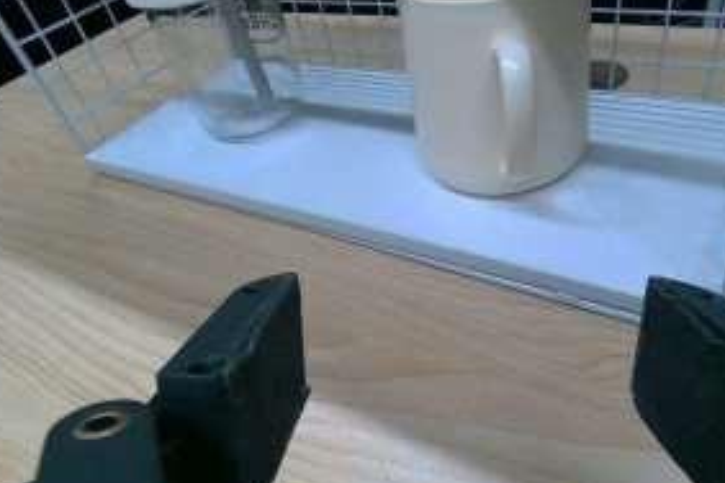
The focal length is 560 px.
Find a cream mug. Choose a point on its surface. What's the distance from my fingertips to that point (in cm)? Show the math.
Where the fingertips would meet: pixel (467, 327), depth: about 11.2 cm
Cream mug: pixel (494, 39), depth: about 21.1 cm
Forward = object depth - fingertip depth = 21.1 - 11.2 = 9.9 cm
Right of the fingertips: about 1.8 cm
Down from the fingertips: about -10.3 cm
Straight-line distance = sqrt(forward^2 + right^2 + down^2) = sqrt(9.9^2 + 1.8^2 + (-10.3)^2) = 14.4 cm
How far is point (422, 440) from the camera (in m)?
0.20
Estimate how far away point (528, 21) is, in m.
0.21
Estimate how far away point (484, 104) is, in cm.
22.9
